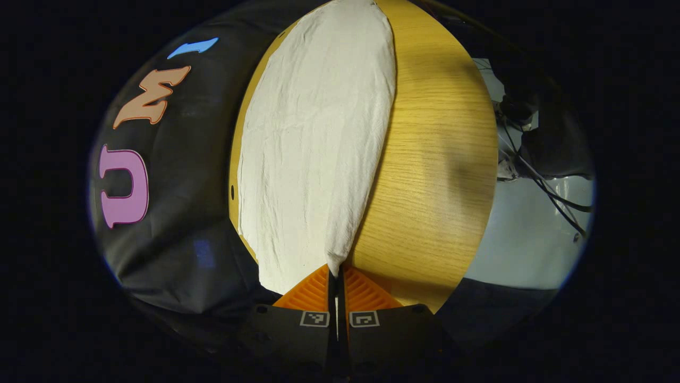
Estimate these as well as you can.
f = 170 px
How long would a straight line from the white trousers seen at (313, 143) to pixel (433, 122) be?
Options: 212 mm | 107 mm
107 mm
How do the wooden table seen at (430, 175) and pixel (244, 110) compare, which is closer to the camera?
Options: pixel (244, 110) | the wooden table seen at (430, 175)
the wooden table seen at (430, 175)
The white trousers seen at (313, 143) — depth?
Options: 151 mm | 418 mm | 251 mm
151 mm
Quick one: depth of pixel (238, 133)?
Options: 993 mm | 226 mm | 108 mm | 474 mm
474 mm
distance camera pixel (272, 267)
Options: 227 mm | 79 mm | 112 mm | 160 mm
227 mm
